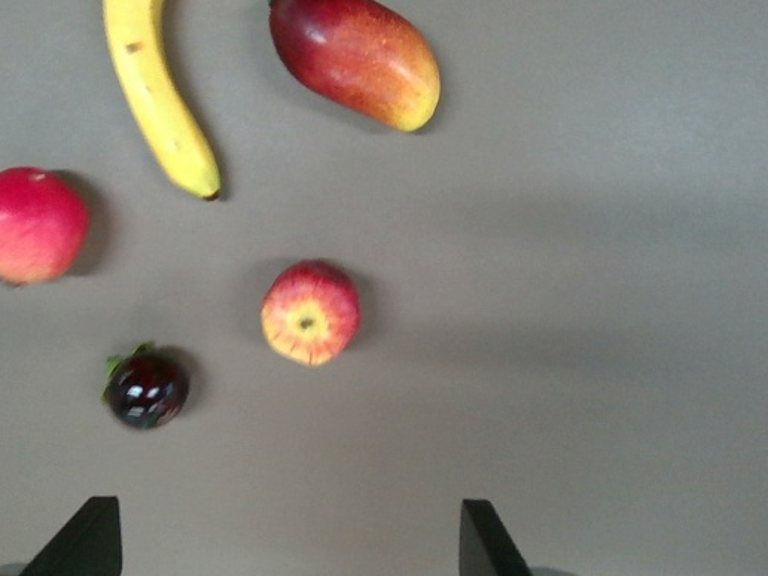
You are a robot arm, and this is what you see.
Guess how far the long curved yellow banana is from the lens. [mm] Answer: 375 millimetres
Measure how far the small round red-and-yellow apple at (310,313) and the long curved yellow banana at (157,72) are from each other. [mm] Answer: 187 millimetres
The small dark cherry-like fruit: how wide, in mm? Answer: 59 millimetres
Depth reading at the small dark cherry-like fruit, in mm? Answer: 419 millimetres
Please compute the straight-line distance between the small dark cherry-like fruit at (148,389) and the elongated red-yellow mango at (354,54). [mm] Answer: 267 millimetres
